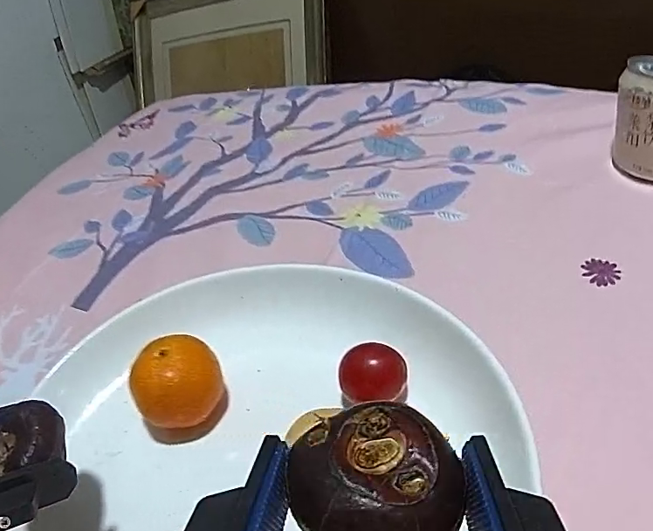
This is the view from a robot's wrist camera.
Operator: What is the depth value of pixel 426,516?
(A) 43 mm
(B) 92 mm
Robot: B
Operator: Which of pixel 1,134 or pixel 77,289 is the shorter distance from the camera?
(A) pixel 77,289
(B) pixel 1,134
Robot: A
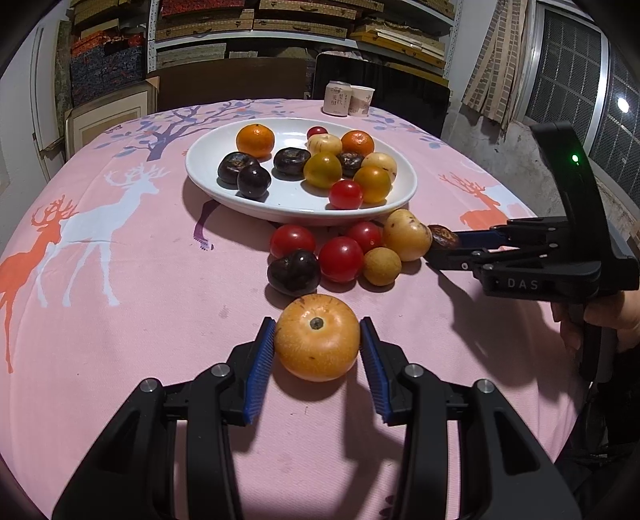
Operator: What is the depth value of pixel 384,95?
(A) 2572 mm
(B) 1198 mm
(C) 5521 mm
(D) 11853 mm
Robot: B
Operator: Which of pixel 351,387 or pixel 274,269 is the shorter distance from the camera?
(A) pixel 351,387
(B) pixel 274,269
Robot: A
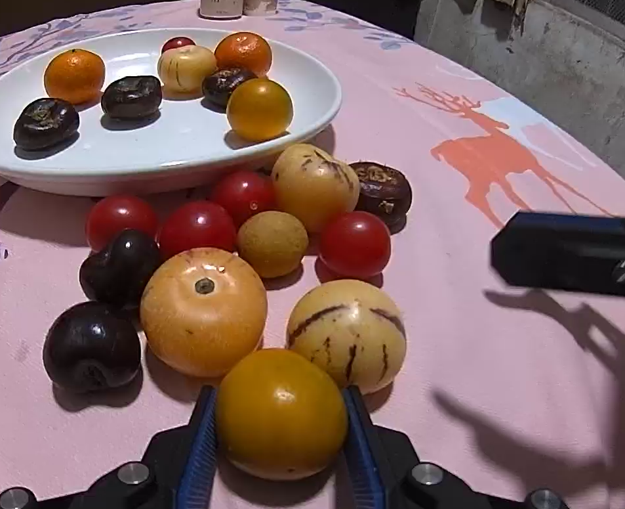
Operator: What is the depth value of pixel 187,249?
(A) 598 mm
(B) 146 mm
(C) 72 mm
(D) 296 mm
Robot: B
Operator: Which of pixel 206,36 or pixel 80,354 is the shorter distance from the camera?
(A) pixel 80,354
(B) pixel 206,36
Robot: A
